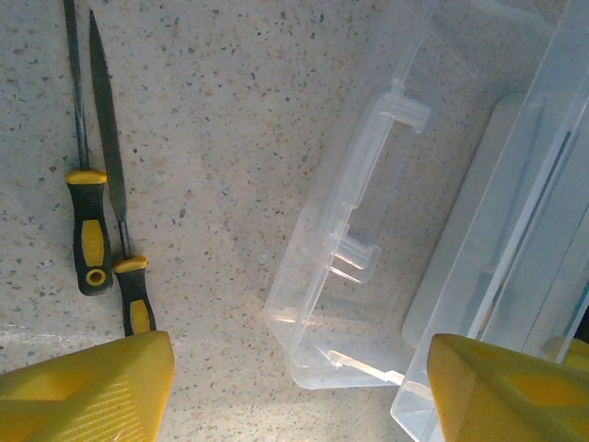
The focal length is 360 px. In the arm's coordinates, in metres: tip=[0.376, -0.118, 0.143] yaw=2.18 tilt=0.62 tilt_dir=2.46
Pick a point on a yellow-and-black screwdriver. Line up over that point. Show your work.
Yellow-and-black screwdriver: pixel (93, 260)
Where the gripper would land: (165, 223)
Gap right in the image ≈ -0.038 m
Gap up in the image ≈ -0.008 m
Image right, in the arm's axes = (cos(yaw), sin(yaw)) = (cos(2.18), sin(2.18)) = (-0.572, 0.820)
Image up, in the arm's axes = (-sin(yaw), cos(yaw)) = (-0.820, -0.572)
Move = gap right × image right + gap up × image up = -0.038 × (-0.572, 0.820) + (-0.008) × (-0.820, -0.572) = (0.028, -0.027) m
Target = tip + move = (0.376, -0.118) + (0.028, -0.027) = (0.404, -0.145) m
Distance to move = √(0.028² + (-0.027)²) = 0.039 m
Already lined up (within 0.02 m)? 0.039 ≥ 0.02, so no
